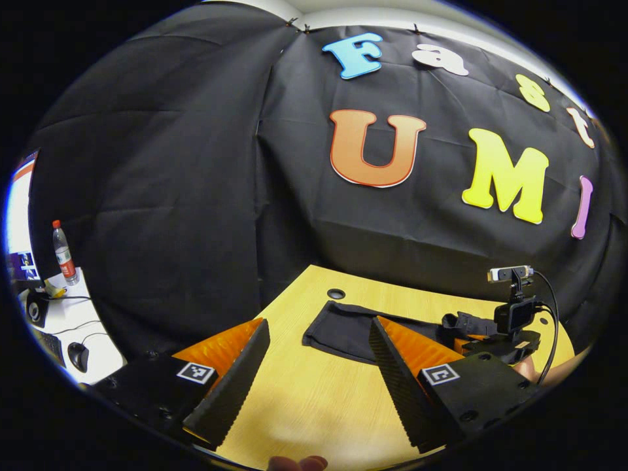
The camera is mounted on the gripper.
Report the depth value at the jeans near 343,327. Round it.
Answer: Depth: 17 inches.
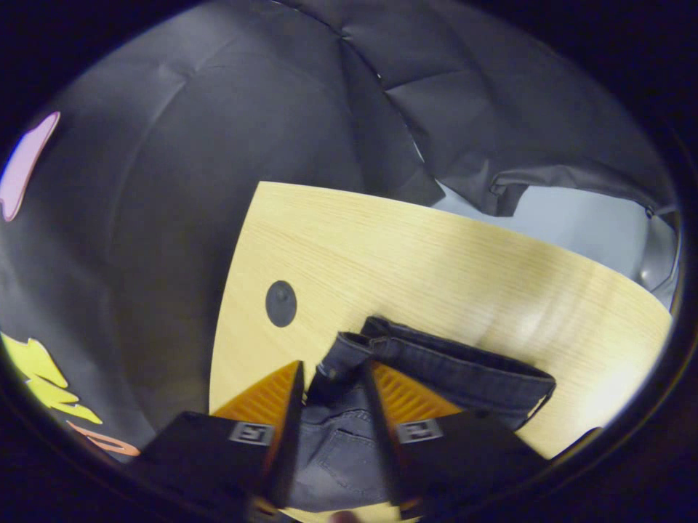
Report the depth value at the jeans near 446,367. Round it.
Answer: Depth: 5 inches.
